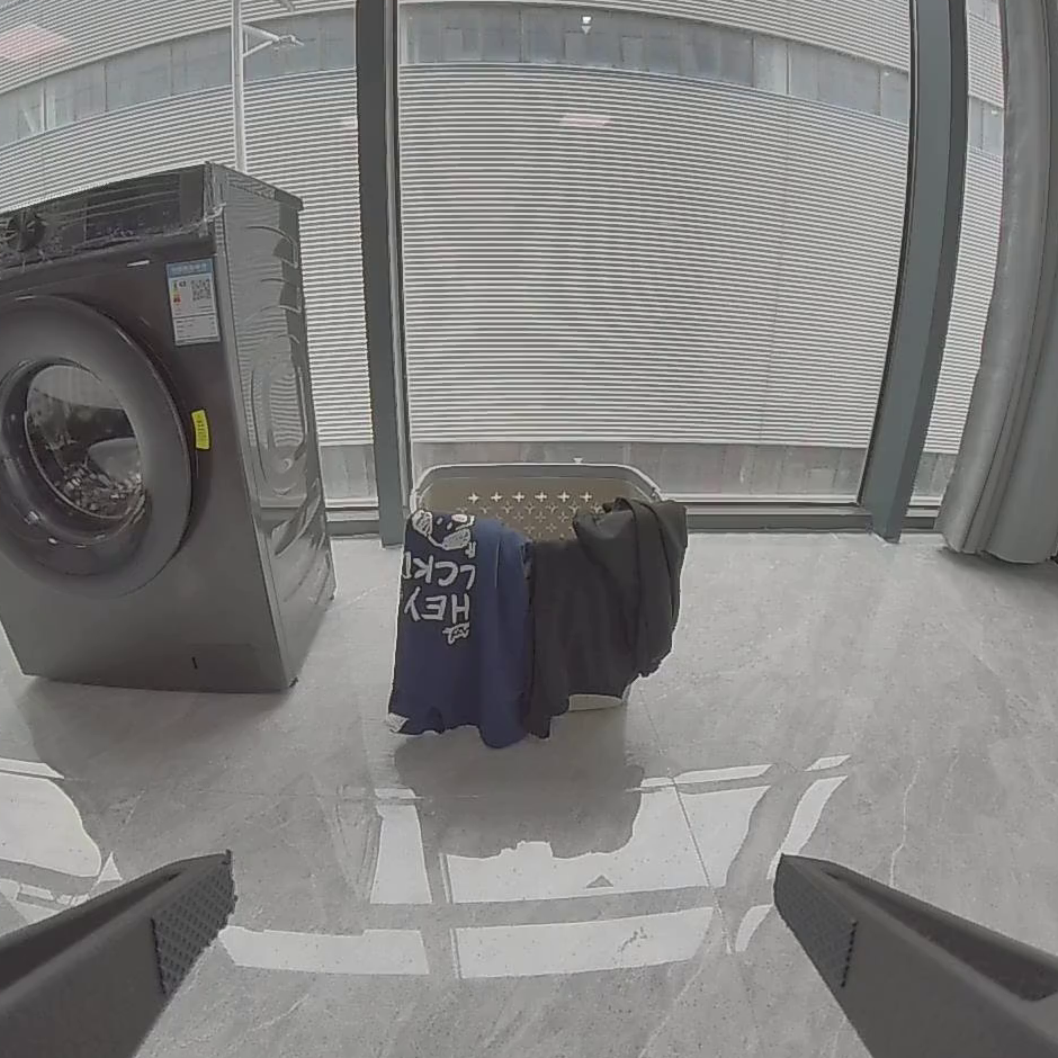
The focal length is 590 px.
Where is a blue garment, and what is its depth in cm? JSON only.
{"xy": [460, 595], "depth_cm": 80.1}
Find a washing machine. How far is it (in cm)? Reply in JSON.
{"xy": [116, 337], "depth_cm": 67.8}
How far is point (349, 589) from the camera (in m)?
1.354
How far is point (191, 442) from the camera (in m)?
0.774
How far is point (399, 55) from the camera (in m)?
1.138
